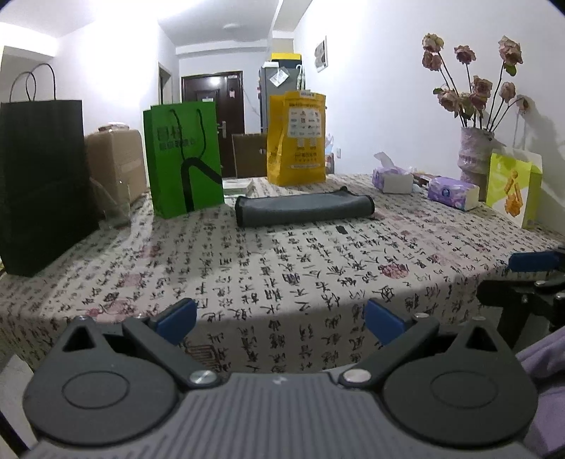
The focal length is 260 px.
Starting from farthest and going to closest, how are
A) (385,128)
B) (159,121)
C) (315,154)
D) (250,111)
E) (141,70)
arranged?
(250,111) > (141,70) > (385,128) > (315,154) > (159,121)

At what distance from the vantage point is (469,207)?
0.589 m

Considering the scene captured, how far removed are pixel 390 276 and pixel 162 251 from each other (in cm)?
36.4

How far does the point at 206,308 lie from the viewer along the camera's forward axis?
0.282 meters

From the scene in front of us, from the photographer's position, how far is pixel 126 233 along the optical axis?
0.497 metres

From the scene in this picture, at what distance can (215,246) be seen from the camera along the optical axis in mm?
436

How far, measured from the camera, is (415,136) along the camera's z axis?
3.741 ft

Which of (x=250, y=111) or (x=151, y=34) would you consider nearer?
(x=151, y=34)

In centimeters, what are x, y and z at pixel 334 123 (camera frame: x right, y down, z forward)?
(48.8, -104.2, 225.3)

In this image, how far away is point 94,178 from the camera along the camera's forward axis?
0.535 metres

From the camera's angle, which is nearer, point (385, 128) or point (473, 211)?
point (473, 211)

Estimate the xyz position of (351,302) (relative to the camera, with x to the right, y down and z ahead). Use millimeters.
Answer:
(79, 76, 287)

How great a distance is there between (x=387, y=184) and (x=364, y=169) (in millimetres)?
1130

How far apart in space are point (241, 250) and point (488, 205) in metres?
0.759

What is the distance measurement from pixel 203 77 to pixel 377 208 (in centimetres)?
492.0

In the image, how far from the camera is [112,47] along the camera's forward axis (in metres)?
2.043

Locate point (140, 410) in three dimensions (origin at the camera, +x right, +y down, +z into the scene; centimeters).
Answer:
(-3.0, 3.7, 4.1)

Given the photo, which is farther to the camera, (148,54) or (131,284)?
(148,54)

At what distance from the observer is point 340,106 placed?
6.689 feet

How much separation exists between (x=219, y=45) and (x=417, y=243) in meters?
5.029

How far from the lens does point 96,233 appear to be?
50.7 centimetres

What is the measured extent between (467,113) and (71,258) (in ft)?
3.698

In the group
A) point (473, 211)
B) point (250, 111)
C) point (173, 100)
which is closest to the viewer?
point (473, 211)
